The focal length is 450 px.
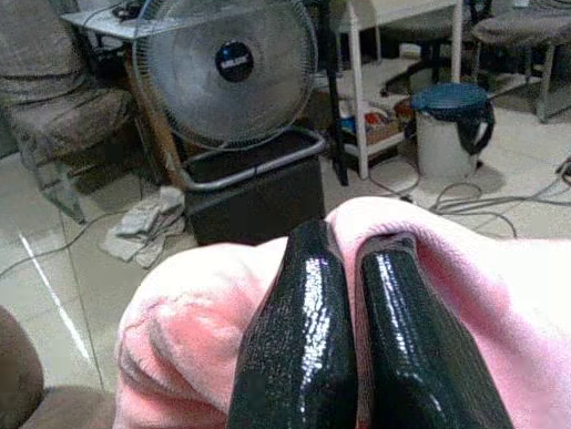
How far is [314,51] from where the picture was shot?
44.12 inches

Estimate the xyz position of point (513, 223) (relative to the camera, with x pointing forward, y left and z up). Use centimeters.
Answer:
(129.1, -66.3, -2.6)

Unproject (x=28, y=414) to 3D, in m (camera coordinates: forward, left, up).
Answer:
(0.631, 0.343, -0.266)

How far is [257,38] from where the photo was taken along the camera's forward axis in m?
1.068

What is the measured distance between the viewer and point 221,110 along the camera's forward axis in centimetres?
110.5

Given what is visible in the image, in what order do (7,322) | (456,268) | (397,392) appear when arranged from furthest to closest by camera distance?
(7,322) > (456,268) > (397,392)

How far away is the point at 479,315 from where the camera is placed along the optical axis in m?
0.100

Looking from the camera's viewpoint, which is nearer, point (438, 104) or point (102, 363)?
point (102, 363)

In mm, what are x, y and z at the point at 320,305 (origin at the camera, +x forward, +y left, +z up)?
(67, -5, -13)

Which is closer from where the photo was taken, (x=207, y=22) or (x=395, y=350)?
(x=395, y=350)

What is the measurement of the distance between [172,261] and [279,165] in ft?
3.450

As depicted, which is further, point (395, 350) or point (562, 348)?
point (562, 348)

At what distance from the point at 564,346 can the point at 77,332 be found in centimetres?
130.6

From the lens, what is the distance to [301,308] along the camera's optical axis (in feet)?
0.215

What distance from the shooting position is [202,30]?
1033 millimetres

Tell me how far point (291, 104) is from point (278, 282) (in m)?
1.128

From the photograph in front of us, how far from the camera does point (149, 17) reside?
1012 millimetres

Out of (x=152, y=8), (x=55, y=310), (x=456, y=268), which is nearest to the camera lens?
(x=456, y=268)

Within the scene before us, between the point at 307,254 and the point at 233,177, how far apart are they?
1.064 meters

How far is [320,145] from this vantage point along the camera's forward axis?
47.38 inches

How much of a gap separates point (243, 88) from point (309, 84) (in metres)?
0.175

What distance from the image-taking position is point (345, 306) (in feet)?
0.224

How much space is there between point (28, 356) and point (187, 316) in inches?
25.09
